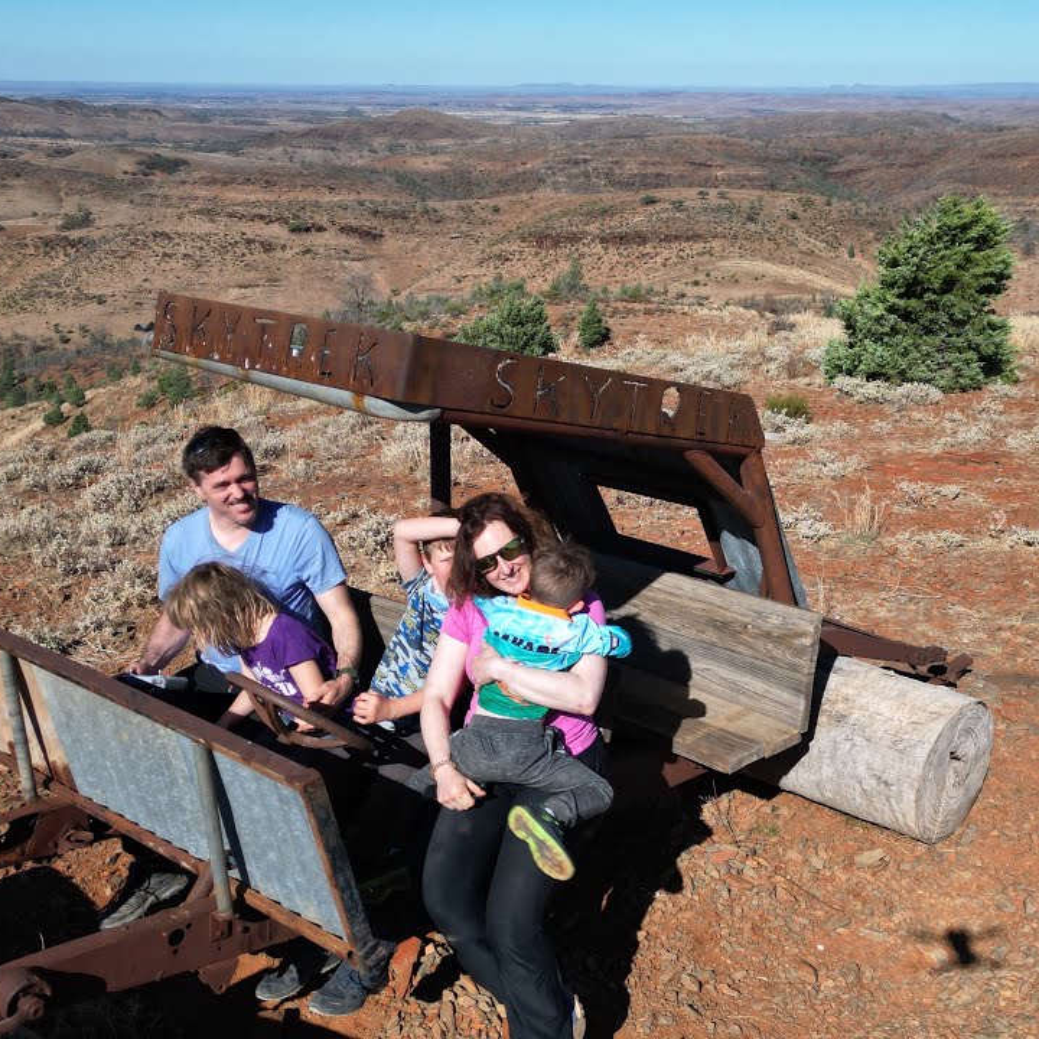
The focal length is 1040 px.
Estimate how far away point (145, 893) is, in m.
3.793
